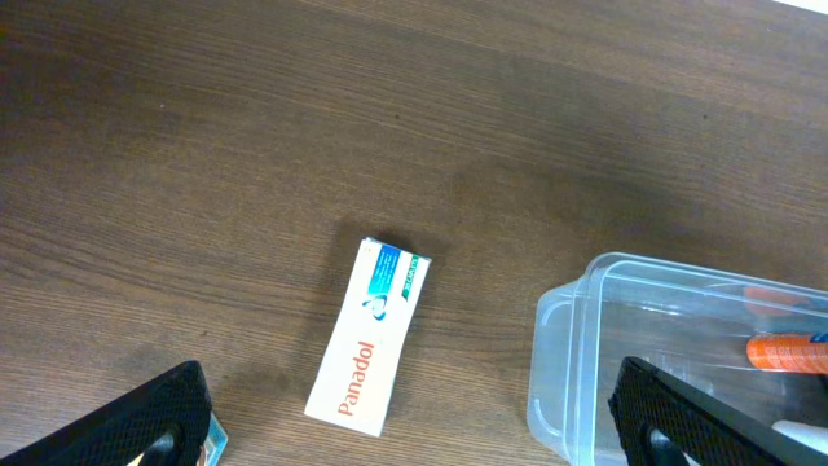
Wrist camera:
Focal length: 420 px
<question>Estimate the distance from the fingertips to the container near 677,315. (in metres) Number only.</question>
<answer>0.332</answer>
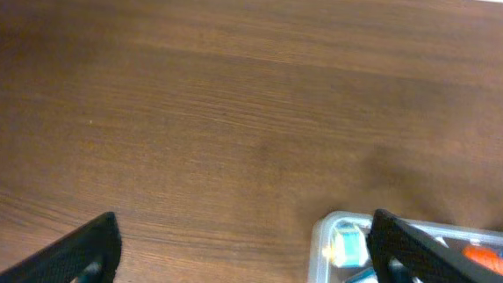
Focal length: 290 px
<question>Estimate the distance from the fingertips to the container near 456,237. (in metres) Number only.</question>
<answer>0.379</answer>
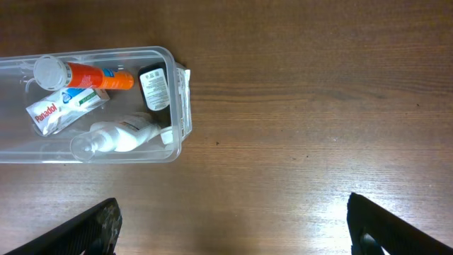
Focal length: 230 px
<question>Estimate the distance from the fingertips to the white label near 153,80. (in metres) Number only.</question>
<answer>0.260</answer>
